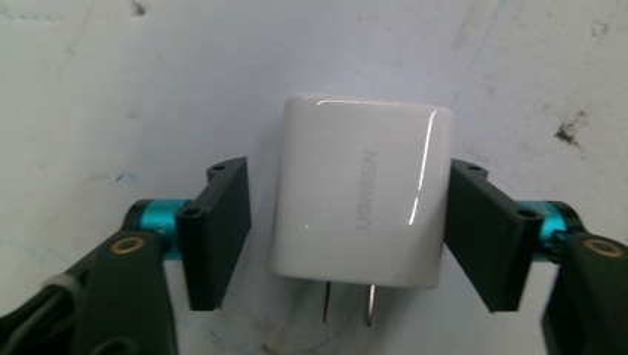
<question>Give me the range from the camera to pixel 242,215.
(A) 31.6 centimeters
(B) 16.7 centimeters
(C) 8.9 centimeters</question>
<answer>C</answer>
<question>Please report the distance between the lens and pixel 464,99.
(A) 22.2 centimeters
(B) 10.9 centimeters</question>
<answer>B</answer>
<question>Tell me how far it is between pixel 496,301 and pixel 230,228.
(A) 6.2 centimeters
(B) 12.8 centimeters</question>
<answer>A</answer>
